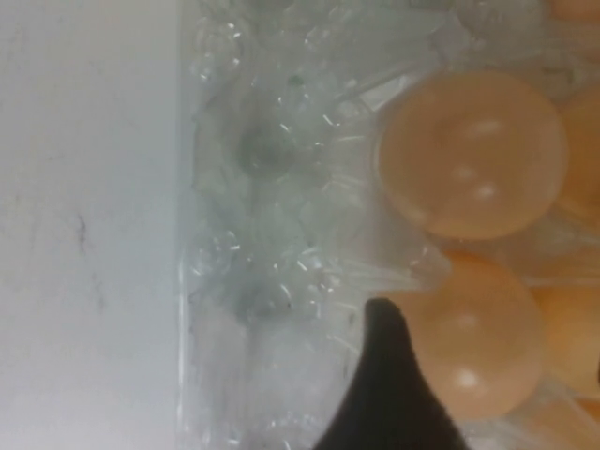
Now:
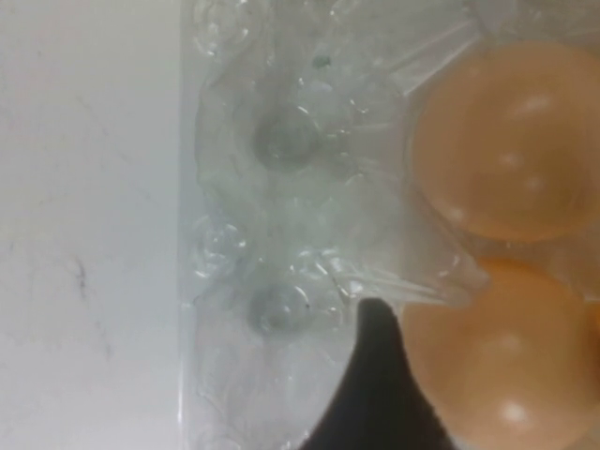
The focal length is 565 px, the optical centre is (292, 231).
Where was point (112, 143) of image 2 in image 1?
[118, 109]
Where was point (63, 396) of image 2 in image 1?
[57, 341]
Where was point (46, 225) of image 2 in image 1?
[51, 180]
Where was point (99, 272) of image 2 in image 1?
[99, 227]
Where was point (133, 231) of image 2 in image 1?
[133, 191]
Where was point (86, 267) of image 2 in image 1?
[87, 222]
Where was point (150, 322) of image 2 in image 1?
[144, 276]
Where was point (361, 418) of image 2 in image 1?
on the gripper
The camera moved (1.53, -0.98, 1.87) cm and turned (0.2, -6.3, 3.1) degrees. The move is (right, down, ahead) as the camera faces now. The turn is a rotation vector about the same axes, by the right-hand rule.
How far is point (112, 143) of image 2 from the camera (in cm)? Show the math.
Same point in image 1: (118, 109)
Lens distortion: small
Without the rotation = (118, 109) rotated by (-0.2, 6.3, -3.1) degrees = (178, 122)
Shift in x = 178 − 112 = 66 px
Pixels from centre = 178 − 292 = -114 px
Depth = (focal length × move right − pixels from centre × move ahead) / shift = (565 × 1.53 − (-114) × 1.87) / 66 = (864.45 − (-213.18)) / 66 = 1077.63 / 66 = 16.3 cm
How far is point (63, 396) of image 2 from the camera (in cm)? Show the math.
Same point in image 1: (57, 341)
Lens distortion: small
Without the rotation = (57, 341) rotated by (-0.2, 6.3, -3.1) degrees = (133, 349)
Shift in x = 133 − 63 = 70 px
Pixels from centre = 133 − 292 = -159 px
Depth = (focal length × move right − pixels from centre × move ahead) / shift = (565 × 1.53 − (-159) × 1.87) / 70 = (864.45 − (-297.33)) / 70 = 1161.78 / 70 = 16.6 cm
